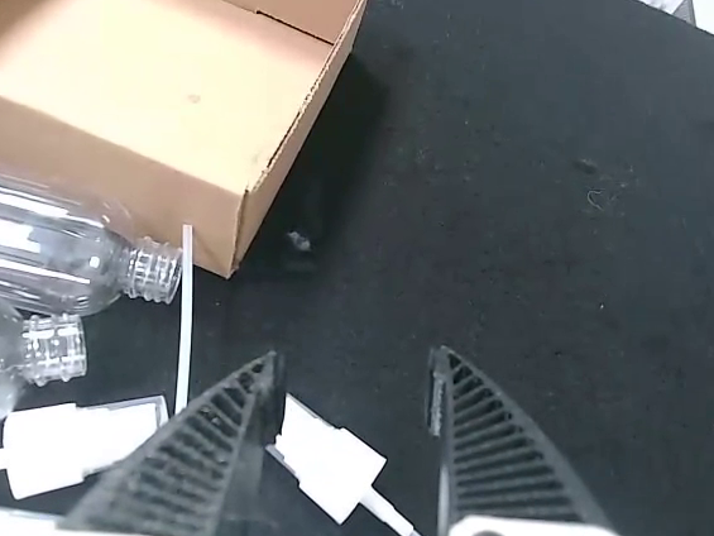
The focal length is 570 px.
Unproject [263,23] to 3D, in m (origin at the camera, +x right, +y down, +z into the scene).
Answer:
(-0.042, -0.111, 0.260)

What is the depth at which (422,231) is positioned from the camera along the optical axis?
0.228 m

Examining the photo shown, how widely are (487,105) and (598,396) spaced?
0.137 meters

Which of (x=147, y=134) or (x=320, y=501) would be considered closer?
(x=320, y=501)

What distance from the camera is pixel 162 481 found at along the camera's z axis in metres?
0.088

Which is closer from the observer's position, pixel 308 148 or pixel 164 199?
pixel 164 199

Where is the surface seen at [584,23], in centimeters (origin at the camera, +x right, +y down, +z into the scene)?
(12.2, -13.1, 31.4)

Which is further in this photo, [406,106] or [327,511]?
[406,106]

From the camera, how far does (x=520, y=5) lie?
308 mm

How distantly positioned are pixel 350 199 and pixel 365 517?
11.5cm

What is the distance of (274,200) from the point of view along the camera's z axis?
0.713ft

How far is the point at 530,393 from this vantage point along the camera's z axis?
0.208 meters

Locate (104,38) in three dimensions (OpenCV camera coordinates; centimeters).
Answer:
(-10.4, -9.5, 23.4)

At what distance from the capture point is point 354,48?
264mm

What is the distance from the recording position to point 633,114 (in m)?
0.290

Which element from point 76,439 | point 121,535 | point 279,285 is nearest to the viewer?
point 121,535

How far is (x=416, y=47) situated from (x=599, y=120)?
95 millimetres

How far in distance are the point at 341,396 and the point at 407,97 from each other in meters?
0.140

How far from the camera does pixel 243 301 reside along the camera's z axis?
0.644 ft

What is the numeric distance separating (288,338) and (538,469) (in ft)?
0.379

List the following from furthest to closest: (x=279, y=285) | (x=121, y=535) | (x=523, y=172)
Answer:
(x=523, y=172), (x=279, y=285), (x=121, y=535)

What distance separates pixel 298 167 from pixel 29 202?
9.9 cm

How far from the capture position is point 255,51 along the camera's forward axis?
9.87 inches
